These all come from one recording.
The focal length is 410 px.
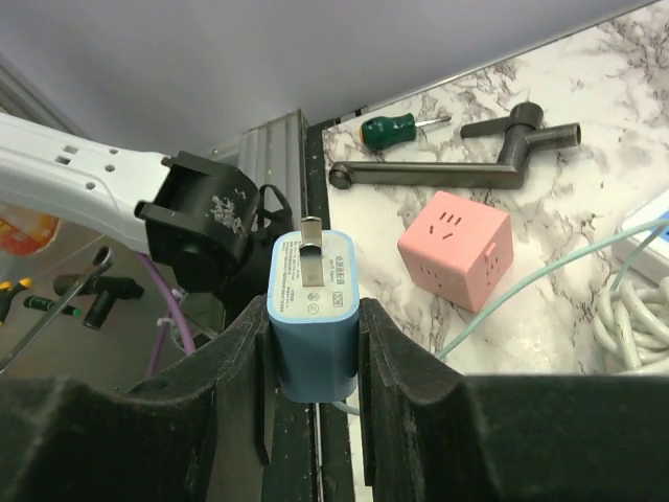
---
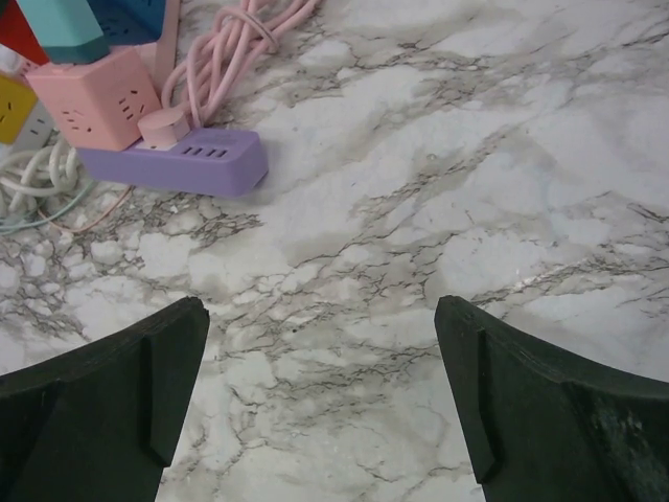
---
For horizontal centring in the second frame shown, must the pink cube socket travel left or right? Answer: Right.
